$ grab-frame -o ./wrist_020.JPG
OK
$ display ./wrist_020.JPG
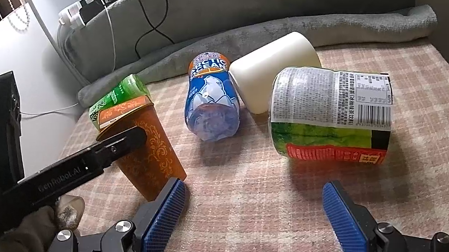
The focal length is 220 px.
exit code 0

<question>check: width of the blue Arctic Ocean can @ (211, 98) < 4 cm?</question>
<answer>no</answer>
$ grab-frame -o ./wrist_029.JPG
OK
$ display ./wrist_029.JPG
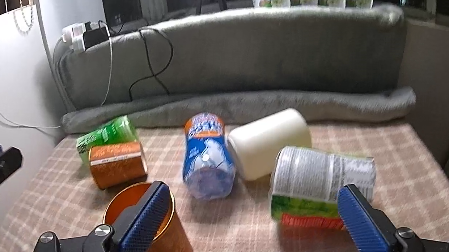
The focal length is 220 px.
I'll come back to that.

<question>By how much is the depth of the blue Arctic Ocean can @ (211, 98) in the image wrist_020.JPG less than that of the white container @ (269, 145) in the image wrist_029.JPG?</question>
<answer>3.7 cm</answer>
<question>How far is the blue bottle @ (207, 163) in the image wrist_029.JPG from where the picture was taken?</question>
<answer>about 23.9 cm</answer>
